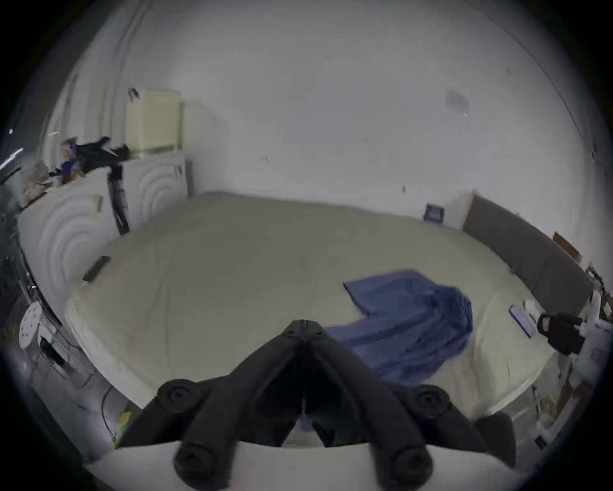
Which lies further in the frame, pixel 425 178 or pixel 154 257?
pixel 425 178

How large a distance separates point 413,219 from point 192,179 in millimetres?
1704

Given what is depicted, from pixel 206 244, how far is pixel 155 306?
28.8 centimetres

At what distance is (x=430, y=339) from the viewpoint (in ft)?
1.005

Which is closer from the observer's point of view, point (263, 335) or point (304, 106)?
point (263, 335)

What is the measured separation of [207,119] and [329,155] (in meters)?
0.950

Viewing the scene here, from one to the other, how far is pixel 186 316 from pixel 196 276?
13.4 cm

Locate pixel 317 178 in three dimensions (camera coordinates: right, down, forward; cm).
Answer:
(6.9, -44.2, 113.2)

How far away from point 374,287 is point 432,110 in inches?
48.87

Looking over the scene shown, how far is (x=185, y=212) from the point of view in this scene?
805 mm

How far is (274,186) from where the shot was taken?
1190 millimetres

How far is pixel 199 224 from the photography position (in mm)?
686

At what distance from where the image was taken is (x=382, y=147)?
97.6 centimetres

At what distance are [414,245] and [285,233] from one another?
554 mm

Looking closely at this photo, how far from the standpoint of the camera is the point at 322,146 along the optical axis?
1027mm

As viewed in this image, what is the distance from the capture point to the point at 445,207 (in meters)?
1.078

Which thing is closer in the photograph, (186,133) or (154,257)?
(154,257)

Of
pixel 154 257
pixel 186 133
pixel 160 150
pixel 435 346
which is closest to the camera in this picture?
pixel 435 346

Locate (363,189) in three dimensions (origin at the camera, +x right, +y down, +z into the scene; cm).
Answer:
(37.6, -37.7, 112.3)

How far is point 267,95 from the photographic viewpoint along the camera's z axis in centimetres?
89.3

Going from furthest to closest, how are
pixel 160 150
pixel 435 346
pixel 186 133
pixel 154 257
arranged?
pixel 186 133, pixel 160 150, pixel 154 257, pixel 435 346

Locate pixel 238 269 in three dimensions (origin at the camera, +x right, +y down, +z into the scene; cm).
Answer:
(-18.8, 6.3, 47.0)

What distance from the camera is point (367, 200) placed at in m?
1.155
